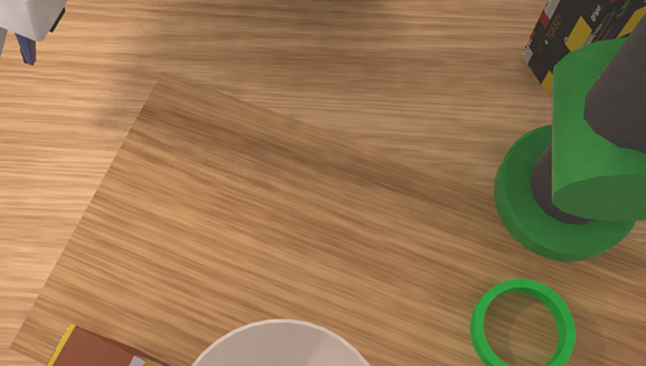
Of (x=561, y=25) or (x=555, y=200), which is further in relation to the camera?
(x=561, y=25)

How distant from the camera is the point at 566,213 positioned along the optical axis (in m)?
0.610

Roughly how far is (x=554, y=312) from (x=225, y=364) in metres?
0.314

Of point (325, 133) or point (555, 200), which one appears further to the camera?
point (325, 133)

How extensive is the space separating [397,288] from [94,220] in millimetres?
320

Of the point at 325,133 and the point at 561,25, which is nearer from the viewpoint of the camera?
the point at 561,25

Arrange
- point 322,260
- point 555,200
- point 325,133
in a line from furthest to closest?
point 325,133
point 322,260
point 555,200

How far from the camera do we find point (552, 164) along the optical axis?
21.14 inches

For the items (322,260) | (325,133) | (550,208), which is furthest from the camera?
(325,133)

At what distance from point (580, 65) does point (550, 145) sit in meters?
0.096

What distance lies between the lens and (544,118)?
70.8 cm

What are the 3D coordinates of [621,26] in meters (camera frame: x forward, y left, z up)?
(0.621, -0.283, 0.148)

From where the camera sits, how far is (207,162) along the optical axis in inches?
27.55

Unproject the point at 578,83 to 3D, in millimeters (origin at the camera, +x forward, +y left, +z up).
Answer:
(515, -201, 78)

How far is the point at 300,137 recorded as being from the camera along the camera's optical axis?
707 mm

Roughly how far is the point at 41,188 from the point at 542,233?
51.5cm

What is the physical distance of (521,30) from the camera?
2.452 feet

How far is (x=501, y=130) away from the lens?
2.310 feet

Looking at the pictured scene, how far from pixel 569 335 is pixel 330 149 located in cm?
29.7

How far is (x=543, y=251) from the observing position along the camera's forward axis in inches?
25.05

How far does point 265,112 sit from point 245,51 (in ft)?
0.269

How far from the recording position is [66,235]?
2.216ft

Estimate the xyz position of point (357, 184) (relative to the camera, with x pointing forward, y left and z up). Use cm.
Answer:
(68.7, -3.6, -0.1)
